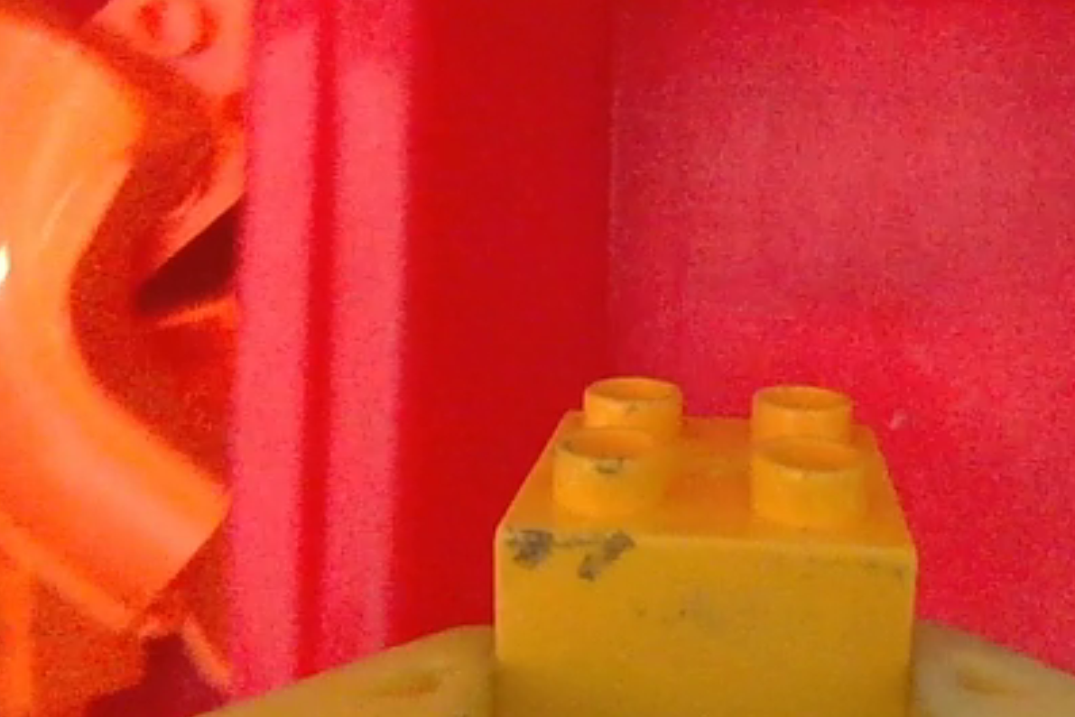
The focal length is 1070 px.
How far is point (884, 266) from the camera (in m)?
0.17
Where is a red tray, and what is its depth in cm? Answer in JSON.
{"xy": [1022, 44], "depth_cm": 16.8}
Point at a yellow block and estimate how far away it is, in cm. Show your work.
Location: (708, 572)
Edge pixels: (499, 664), (908, 664)
Size in the image = 908 - 499 = 409 px
Physical size: about 3.1 cm
Distance = focal length * physical size / size in the image = 1070 * 3.1 / 409 = 8.1 cm
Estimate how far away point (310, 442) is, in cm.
10.9
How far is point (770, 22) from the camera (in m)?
0.17
